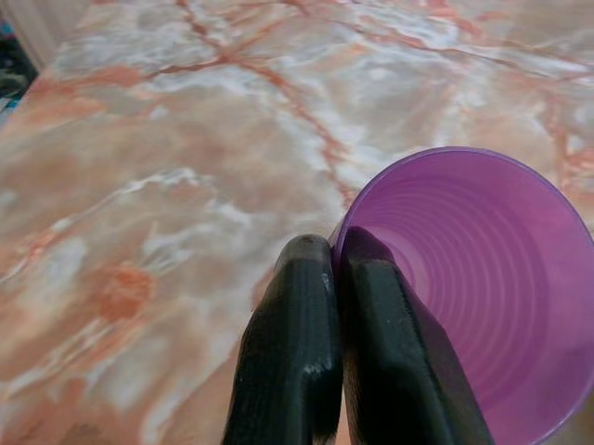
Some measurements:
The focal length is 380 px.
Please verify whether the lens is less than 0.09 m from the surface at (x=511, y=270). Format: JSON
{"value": false}

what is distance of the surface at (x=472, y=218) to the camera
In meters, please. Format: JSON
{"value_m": 0.13}

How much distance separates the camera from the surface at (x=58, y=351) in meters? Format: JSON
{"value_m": 0.22}

